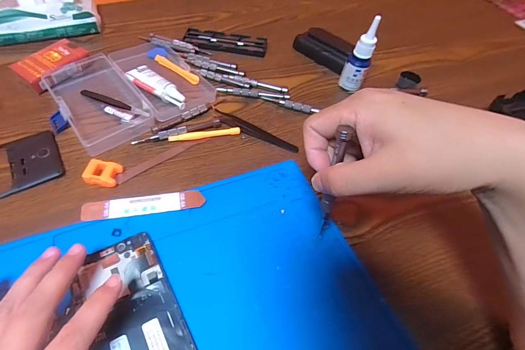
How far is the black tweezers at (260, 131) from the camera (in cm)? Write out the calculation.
Edges: (215, 111), (298, 151)
Real span across the view ≈ 10.9 cm
Apparent span = √((298 - 215)² + (151 - 111)²) = 92 px
Focal length ≈ 310 px
Depth = focal length · real span / apparent span = 310 · 10.9 / 92 = 36.7 cm
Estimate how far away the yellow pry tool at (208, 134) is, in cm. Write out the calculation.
Edges: (167, 139), (240, 130)
Real span across the view ≈ 8.7 cm
Apparent span = √((240 - 167)² + (139 - 130)²) = 74 px
Depth = focal length · real span / apparent span = 310 · 8.7 / 74 = 36.4 cm
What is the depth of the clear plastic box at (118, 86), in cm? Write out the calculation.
Edges: (79, 140), (207, 81)
Real span across the view ≈ 18.4 cm
Apparent span = √((207 - 79)² + (140 - 81)²) = 141 px
Depth = focal length · real span / apparent span = 310 · 18.4 / 141 = 40.5 cm
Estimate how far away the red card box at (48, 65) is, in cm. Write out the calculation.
Edges: (24, 80), (71, 42)
Real span across the view ≈ 8.3 cm
Apparent span = √((71 - 24)² + (80 - 42)²) = 60 px
Depth = focal length · real span / apparent span = 310 · 8.3 / 60 = 42.9 cm
